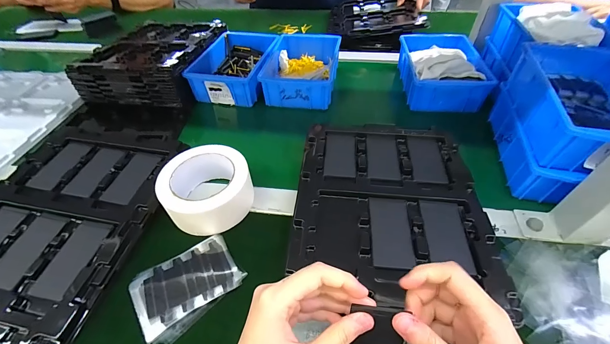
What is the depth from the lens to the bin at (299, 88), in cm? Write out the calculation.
Edges: (258, 74), (336, 73)
True size parallel to the image plane: about 16.4 cm
Apparent size = sqrt((336 - 258)^2 + (74 - 73)^2) = 78 px
Focal length: about 280 px
Depth = focal length * true size / apparent size = 280 * 16.4 / 78 = 58.9 cm
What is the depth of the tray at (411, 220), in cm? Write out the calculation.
Edges: (285, 273), (508, 275)
True size parallel to the image plane: about 28.5 cm
Apparent size = sqrt((508 - 285)^2 + (275 - 273)^2) = 223 px
Depth = focal length * true size / apparent size = 280 * 28.5 / 223 = 35.8 cm
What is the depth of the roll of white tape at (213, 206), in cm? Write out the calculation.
Edges: (155, 190), (254, 190)
True size parallel to the image plane: about 13.1 cm
Apparent size = 254 - 155 = 99 px
Depth = focal length * true size / apparent size = 280 * 13.1 / 99 = 37.1 cm
